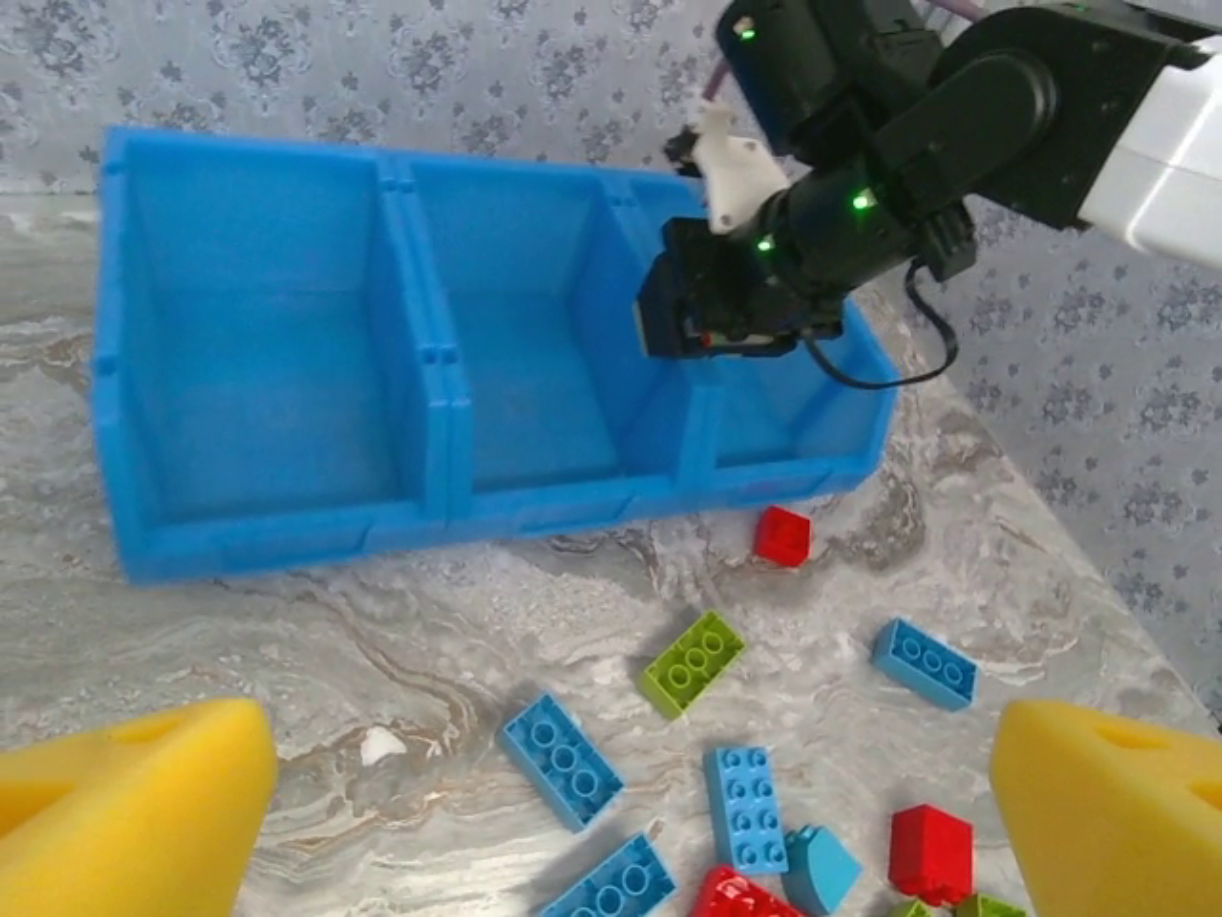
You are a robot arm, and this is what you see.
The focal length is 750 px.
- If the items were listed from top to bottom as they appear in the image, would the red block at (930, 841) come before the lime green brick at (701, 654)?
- no
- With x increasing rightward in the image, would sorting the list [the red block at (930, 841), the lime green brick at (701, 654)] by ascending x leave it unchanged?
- no
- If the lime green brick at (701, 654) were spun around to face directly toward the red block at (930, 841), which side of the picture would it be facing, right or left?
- right
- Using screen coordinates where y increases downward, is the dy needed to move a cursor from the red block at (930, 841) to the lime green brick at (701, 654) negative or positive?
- negative
